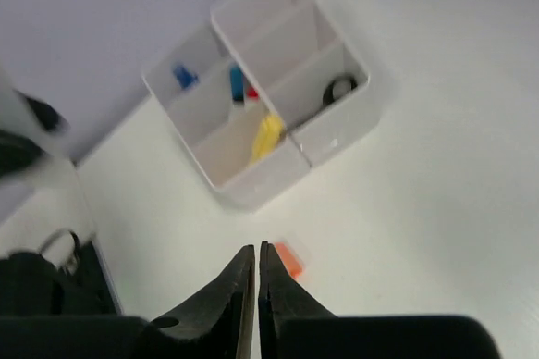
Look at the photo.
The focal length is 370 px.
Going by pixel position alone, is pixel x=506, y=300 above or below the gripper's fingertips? Below.
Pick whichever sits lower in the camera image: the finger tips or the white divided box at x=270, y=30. The finger tips.
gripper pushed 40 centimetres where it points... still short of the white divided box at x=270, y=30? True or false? False.
